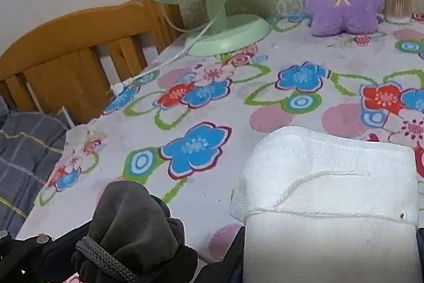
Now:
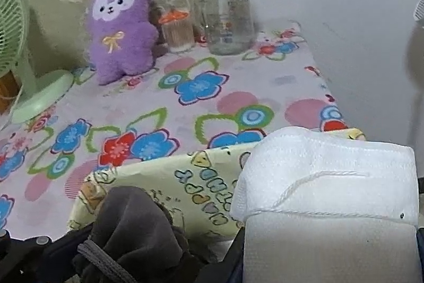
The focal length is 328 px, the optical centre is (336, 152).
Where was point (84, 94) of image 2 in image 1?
[294, 41]
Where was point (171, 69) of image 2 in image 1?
[402, 37]
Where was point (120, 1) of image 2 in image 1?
out of view
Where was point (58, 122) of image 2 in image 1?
[271, 61]
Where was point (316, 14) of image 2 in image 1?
out of view
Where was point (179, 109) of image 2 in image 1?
out of view
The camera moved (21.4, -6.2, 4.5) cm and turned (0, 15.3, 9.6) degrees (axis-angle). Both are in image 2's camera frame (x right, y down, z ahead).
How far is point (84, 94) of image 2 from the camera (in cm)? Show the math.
Same point in image 1: (294, 41)
Lens distortion: too large to triangulate
Depth ≈ 45.3 cm
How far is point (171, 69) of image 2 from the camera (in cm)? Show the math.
Same point in image 1: (402, 37)
Lens distortion: too large to triangulate
Depth ≈ 49.2 cm
